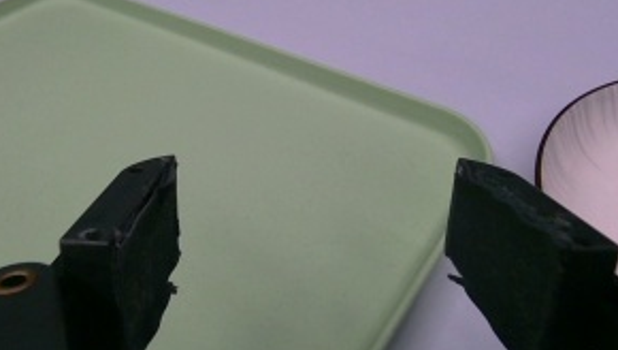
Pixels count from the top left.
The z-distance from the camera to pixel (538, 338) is 7.7 centimeters.
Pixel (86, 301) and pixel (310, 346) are 11.2 centimeters apart.
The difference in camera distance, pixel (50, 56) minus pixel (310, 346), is 13.9 centimeters.
